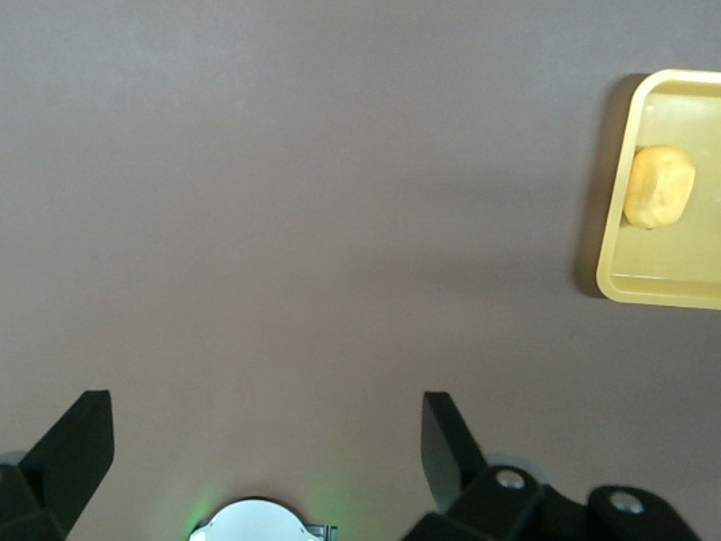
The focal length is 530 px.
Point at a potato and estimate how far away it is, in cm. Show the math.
Pixel: (664, 170)
Endpoints: (651, 227), (669, 146)
Size in pixels = √((669 - 651)² + (227 - 146)²) = 83 px
Actual size ≈ 8.9 cm
Distance from the camera = focal length × actual size / size in pixels = 530 × 8.9 / 83 = 56.8 cm
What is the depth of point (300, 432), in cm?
68.3
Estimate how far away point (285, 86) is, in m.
0.59
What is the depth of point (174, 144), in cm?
61.5
